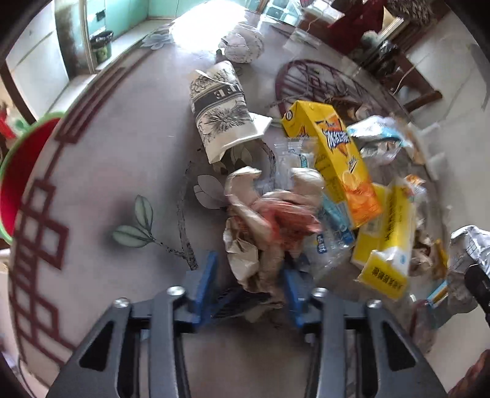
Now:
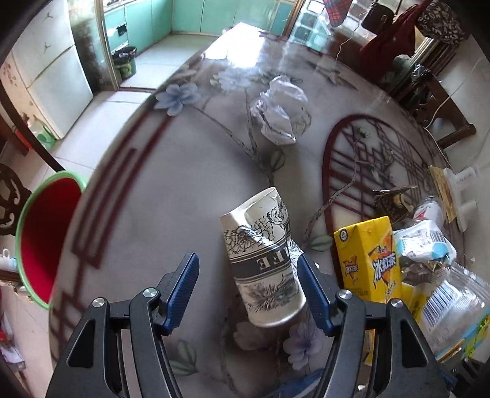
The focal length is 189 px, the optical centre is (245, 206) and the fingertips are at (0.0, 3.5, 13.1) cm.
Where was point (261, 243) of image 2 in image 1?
[218, 81]
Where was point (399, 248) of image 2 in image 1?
[350, 132]
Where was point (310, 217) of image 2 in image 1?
[264, 104]
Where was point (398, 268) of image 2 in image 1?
[355, 147]
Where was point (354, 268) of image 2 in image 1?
[305, 138]
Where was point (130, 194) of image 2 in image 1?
[114, 93]
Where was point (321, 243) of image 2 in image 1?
[276, 122]
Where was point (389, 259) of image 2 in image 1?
[340, 135]
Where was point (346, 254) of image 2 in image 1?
[295, 131]
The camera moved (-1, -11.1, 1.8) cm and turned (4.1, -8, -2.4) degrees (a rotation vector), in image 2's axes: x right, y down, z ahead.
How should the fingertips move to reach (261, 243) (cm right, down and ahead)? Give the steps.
Same point in image 1: (218, 81)
Lens distortion: too large to triangulate
Depth ~ 11.3 cm
Right of the camera = (x - centre x) * depth / focal length = (261 - 245) * 11.3 / 189 = 1.0 cm
Down from the camera = (y - centre y) * depth / focal length = (243 - 206) * 11.3 / 189 = 2.2 cm
From the fingertips = (right, down, depth) - fingertips = (1.0, 2.2, 11.3) - (0.0, 3.5, 13.1) = (1.0, -1.3, -1.8) cm
Between the fingers? maybe
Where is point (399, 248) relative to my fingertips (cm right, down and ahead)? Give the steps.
Same point in image 1: (350, 132)
Lens distortion: too large to triangulate
Depth ~ 14.5 cm
Right of the camera ~ 16.1 cm
Down from the camera ~ 4.4 cm
From the fingertips = (right, down, depth) - fingertips = (16.1, 4.4, 14.5) - (0.0, 3.5, 13.1) = (16.1, 0.9, 1.4) cm
Between the fingers? no
